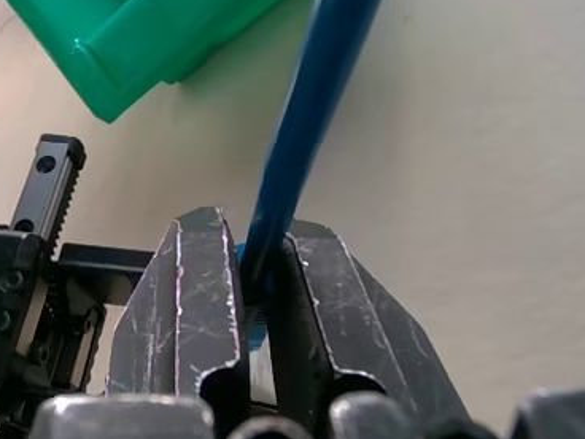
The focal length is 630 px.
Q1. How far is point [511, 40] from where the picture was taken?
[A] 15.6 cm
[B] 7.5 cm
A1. A

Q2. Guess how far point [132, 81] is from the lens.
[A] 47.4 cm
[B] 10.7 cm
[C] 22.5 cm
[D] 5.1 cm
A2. C

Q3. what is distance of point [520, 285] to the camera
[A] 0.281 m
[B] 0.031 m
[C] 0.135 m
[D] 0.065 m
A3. C

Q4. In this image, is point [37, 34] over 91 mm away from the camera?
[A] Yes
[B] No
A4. A

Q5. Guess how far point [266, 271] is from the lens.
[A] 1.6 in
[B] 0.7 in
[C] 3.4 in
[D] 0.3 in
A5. C

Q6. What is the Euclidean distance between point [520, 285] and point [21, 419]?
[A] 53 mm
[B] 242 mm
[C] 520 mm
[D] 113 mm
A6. D

